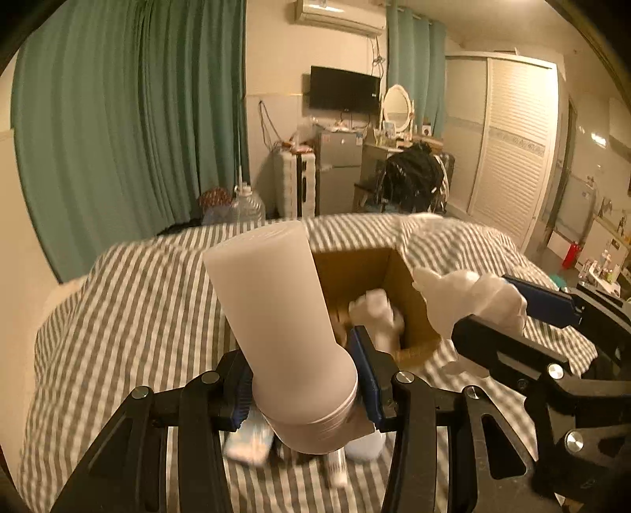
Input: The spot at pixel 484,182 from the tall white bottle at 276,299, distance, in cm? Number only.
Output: 278.0
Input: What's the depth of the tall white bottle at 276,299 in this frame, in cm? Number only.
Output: 6.9
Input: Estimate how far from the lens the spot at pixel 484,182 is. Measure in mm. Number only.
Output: 1908
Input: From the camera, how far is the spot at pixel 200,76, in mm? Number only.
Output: 1412
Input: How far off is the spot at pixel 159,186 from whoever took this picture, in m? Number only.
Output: 1.736
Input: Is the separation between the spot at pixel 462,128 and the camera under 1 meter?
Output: no
